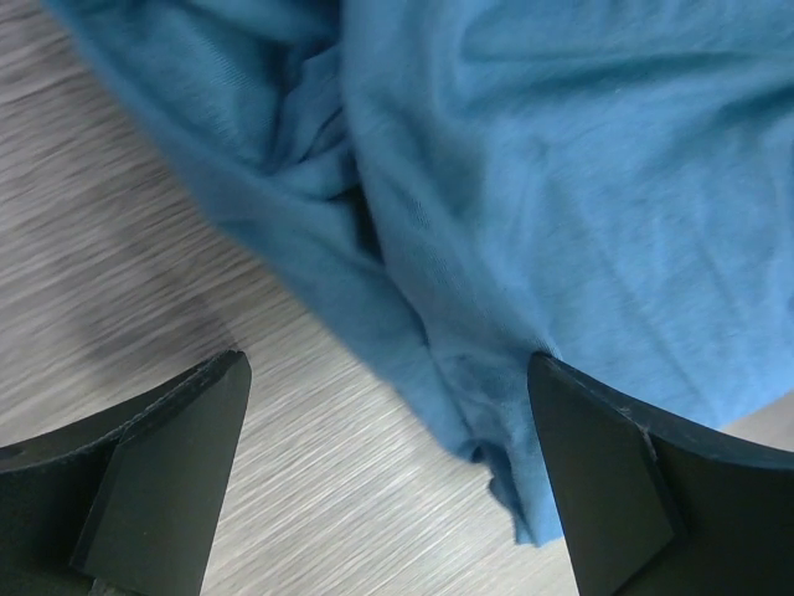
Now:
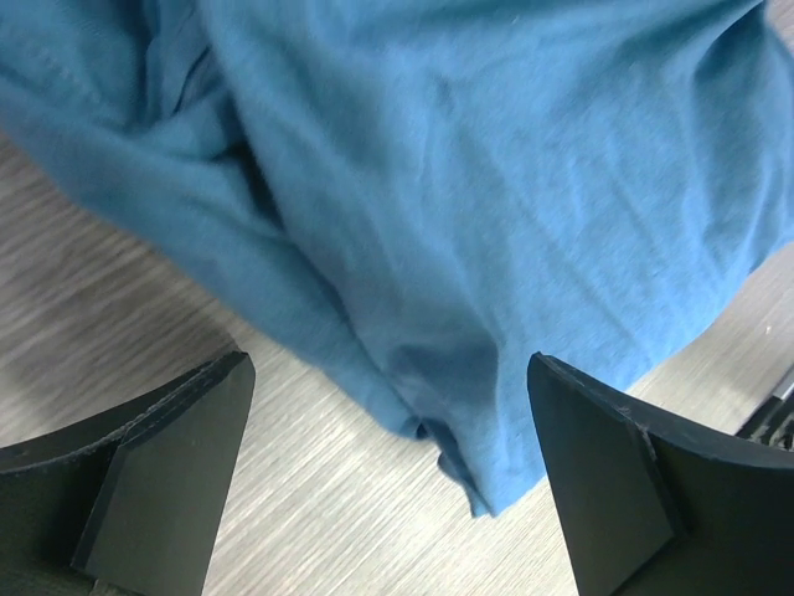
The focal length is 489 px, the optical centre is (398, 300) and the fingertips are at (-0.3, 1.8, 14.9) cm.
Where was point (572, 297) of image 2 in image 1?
[642, 347]
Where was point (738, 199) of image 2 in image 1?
out of view
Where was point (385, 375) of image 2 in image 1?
[453, 396]
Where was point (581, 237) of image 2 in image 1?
[659, 291]
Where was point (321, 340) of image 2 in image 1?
[399, 359]
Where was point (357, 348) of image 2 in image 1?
[432, 370]
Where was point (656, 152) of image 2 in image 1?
[748, 214]
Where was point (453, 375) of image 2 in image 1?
[514, 400]
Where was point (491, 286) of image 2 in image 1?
[561, 326]
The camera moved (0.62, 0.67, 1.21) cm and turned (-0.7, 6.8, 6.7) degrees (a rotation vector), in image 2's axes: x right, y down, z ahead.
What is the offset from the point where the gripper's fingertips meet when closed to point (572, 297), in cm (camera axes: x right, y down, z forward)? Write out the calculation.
In image 1: (642, 347)
Lens distortion: small
Without the rotation = (642, 347) rotated by (0.7, -6.8, -6.7) degrees = (576, 315)
Parallax in y = 315 − 297 = 18 px
Pixels from centre = 315 − 300 = 15 px
Depth = (focal length × move down − pixels from centre × move ahead) / parallax = (489 × 0.67 − 15 × 1.21) / 18 = (327.63 − 18.15) / 18 = 309.48 / 18 = 17.2 cm
Right of the camera = (x − centre x) × depth / focal length = (572 − 398) × 17.2 / 489 = 6.1 cm
Down from the camera = (y − centre y) × depth / focal length = (297 − 300) × 17.2 / 489 = -0.1 cm
From the fingertips = (right, down, depth) − fingertips = (6.1, -0.1, 17.2) − (-0.3, 1.8, 14.9) = (6.4, -1.9, 2.3) cm
If I closed now, would that point be between the fingertips? no
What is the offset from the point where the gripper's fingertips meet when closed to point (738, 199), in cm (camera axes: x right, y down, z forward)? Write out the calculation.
In image 1: out of view, so can't triangulate
Estimated depth ≈ 18.2 cm
Right of the camera ≈ 12.9 cm
Down from the camera ≈ -3.8 cm
From the fingertips = (right, down, depth) − fingertips = (12.9, -3.8, 18.2) − (-0.3, 1.8, 14.9) = (13.2, -5.6, 3.3) cm
If I closed now, would that point be between the fingertips? no
